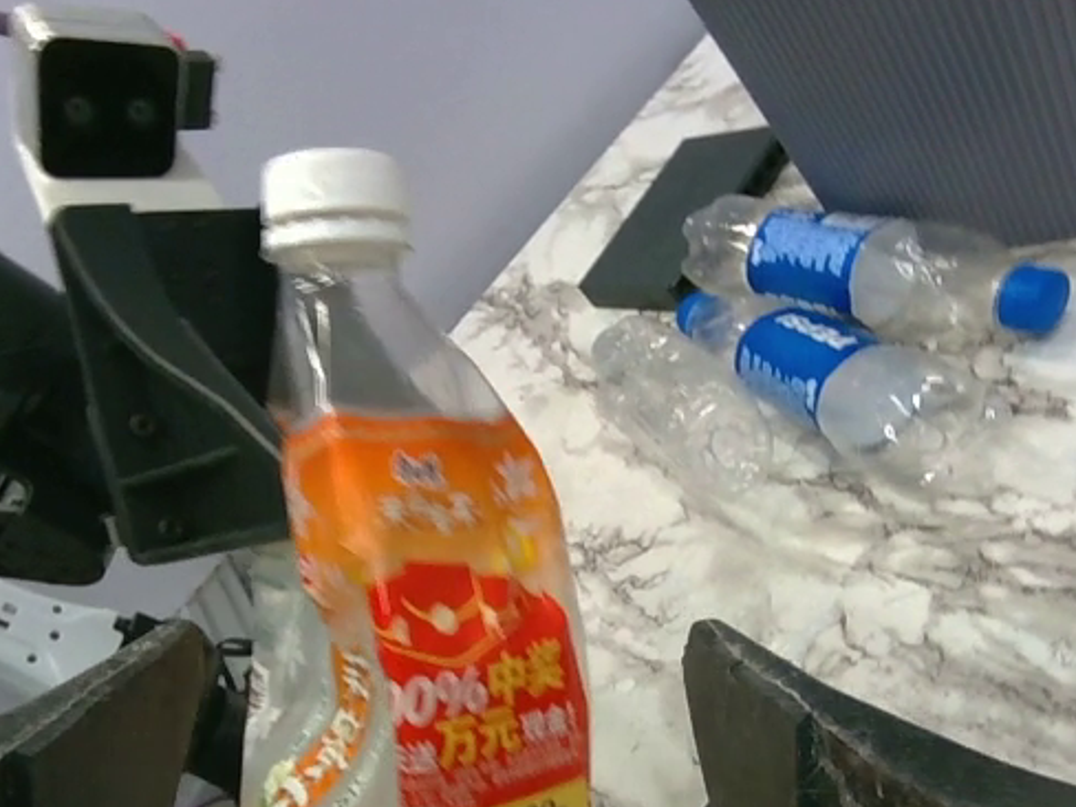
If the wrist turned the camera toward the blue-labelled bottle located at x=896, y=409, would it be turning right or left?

right

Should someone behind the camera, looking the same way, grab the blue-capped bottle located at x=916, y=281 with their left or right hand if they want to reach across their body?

left

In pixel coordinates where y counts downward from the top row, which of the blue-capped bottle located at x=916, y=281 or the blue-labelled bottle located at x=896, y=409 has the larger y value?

the blue-labelled bottle

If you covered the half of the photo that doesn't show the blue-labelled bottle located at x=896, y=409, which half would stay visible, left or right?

right

